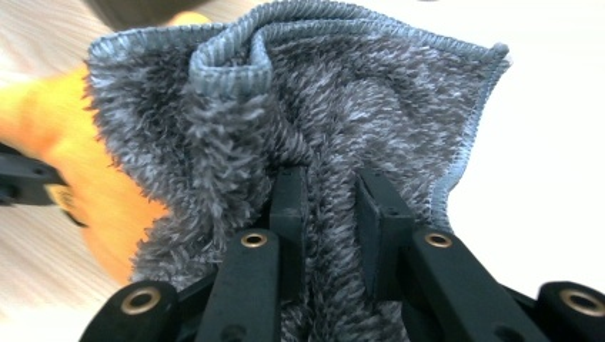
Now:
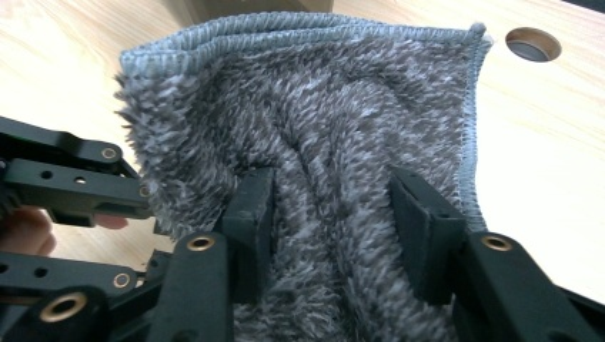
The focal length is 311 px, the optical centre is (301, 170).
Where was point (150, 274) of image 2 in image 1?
moved
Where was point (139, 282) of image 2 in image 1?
moved
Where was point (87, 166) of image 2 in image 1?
moved
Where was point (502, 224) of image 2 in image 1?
hidden
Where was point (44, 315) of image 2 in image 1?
on the gripper
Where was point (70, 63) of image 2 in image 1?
out of view
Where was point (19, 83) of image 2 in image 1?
out of view
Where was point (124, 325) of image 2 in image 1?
on the gripper
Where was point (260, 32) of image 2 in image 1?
moved
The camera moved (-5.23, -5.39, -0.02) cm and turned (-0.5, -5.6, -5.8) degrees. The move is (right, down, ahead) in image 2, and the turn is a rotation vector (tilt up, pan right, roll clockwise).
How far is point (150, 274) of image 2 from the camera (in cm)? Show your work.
In image 1: it moved, so can't triangulate
Depth by eye ≈ 10.9 cm
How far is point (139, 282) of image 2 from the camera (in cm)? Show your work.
In image 1: it moved, so can't triangulate
Depth by eye ≈ 11.2 cm
